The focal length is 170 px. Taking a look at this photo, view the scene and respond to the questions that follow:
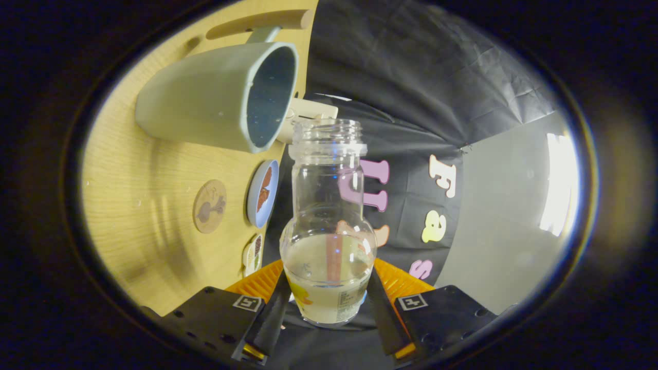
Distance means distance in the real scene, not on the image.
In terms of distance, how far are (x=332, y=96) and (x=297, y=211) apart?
1025 mm

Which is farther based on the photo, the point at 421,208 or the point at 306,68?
the point at 421,208

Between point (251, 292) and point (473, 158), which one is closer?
point (251, 292)

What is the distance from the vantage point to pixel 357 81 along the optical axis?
2.309 ft

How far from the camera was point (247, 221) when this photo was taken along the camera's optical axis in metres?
0.412

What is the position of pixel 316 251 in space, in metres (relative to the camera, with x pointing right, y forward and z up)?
(-0.009, 0.089, -0.038)

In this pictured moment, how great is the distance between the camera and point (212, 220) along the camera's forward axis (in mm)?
249

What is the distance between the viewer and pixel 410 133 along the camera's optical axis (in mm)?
1062

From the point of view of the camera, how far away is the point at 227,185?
0.288 m

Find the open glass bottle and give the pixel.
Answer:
(328, 216)

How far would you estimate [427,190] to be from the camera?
3.453ft

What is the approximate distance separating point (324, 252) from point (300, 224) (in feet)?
0.075

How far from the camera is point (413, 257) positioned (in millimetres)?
979

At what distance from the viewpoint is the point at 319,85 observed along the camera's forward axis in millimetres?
774

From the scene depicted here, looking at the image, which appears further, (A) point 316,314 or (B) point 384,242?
(B) point 384,242

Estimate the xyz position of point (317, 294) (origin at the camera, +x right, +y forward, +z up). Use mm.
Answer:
(-9, 89, -76)

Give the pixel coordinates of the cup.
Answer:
(216, 95)

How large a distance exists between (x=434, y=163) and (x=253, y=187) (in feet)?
4.011

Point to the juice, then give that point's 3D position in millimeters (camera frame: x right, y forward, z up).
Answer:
(324, 267), at (-5, 87, -50)

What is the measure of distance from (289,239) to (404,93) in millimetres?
1010
